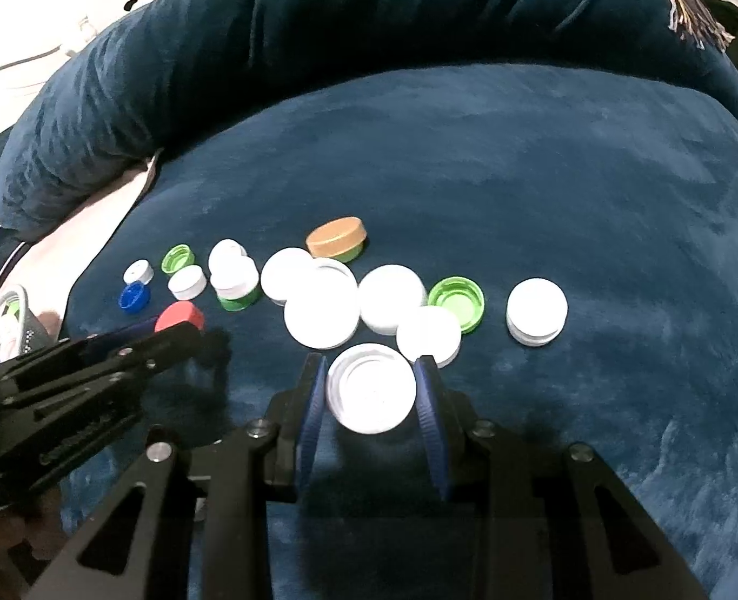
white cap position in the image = <372, 389>
